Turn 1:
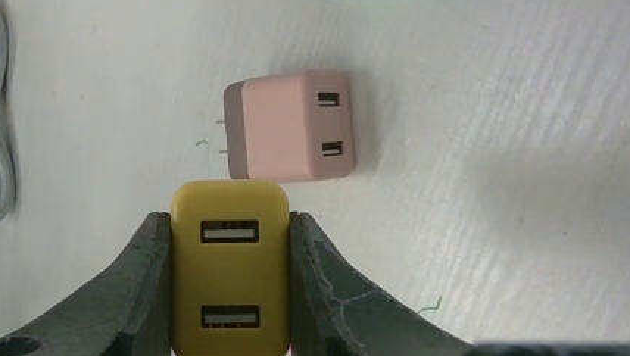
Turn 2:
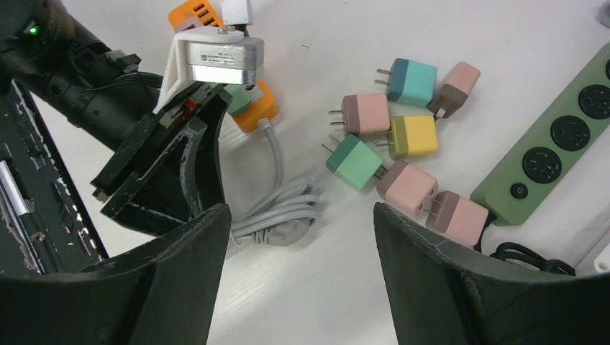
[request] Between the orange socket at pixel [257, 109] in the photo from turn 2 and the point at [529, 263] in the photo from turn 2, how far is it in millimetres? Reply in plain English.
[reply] The direct distance between the point at [529, 263] in the photo from turn 2 and the orange socket at pixel [257, 109] in the photo from turn 2 works out to 306 millimetres.
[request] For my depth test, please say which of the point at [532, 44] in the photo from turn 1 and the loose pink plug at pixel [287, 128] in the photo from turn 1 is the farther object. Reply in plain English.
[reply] When the point at [532, 44] in the photo from turn 1 and the loose pink plug at pixel [287, 128] in the photo from turn 1 are compared by camera distance, the farther is the loose pink plug at pixel [287, 128] in the photo from turn 1.
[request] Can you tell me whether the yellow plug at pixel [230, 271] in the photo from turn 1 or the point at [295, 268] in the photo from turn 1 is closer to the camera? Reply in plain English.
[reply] Looking at the yellow plug at pixel [230, 271] in the photo from turn 1 and the point at [295, 268] in the photo from turn 1, what sits nearer the lens is the point at [295, 268] in the photo from turn 1.
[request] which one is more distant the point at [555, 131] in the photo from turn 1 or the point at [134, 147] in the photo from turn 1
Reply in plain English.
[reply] Given the point at [555, 131] in the photo from turn 1 and the point at [134, 147] in the photo from turn 1, the farther one from the lens is the point at [134, 147] in the photo from turn 1.
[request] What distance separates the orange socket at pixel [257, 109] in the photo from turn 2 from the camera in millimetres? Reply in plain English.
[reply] The orange socket at pixel [257, 109] in the photo from turn 2 appears at a camera distance of 320 millimetres.
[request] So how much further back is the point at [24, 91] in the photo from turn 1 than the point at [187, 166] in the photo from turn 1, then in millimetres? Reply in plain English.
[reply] The depth gap between the point at [187, 166] in the photo from turn 1 and the farther point at [24, 91] in the photo from turn 1 is 128 millimetres.
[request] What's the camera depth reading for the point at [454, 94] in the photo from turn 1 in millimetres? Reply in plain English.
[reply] Measured from the camera, the point at [454, 94] in the photo from turn 1 is 214 millimetres away.
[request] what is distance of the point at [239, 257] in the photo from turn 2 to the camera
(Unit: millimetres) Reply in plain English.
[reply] Measured from the camera, the point at [239, 257] in the photo from turn 2 is 327 millimetres away.
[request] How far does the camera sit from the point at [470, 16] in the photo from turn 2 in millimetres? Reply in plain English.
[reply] In camera coordinates, the point at [470, 16] in the photo from turn 2 has a depth of 362 millimetres.
